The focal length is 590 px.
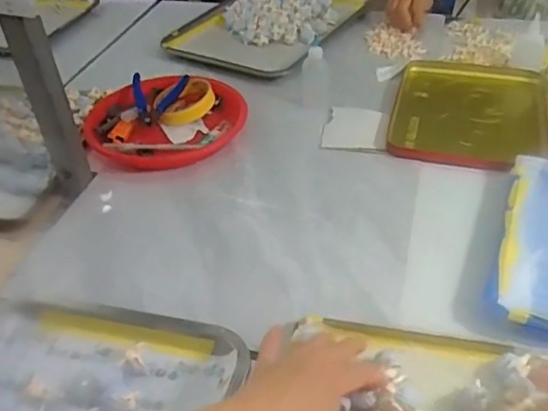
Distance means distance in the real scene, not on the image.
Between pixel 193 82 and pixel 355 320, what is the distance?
0.47m

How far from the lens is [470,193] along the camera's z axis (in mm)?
697

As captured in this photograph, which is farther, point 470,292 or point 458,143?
point 458,143

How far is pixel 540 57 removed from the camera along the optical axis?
2.931 ft

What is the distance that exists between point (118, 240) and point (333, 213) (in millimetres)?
246

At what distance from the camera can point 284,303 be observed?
57.2 centimetres

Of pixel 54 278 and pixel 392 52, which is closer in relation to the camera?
pixel 54 278

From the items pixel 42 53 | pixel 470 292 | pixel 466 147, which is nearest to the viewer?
pixel 470 292

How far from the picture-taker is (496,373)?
1.616ft

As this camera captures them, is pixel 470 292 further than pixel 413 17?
No

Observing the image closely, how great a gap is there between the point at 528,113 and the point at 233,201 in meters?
0.45

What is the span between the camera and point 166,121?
32.75 inches

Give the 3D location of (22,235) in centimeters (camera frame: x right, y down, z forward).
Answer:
(-30.8, 3.6, 71.2)

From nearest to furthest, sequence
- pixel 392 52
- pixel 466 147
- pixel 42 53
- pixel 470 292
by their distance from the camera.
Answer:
pixel 470 292 → pixel 42 53 → pixel 466 147 → pixel 392 52

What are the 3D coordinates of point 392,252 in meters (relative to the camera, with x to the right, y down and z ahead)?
(0.127, 0.050, 0.631)

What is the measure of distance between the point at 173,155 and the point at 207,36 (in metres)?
0.36

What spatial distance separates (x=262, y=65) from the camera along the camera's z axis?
1015mm

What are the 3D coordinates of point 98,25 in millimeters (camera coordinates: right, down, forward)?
(-372, -380, 1235)

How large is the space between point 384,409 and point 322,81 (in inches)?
19.82

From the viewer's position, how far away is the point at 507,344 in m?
0.52

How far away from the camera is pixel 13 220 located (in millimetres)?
728

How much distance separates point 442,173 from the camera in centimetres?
73.1

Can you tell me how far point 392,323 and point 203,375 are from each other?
0.599 feet
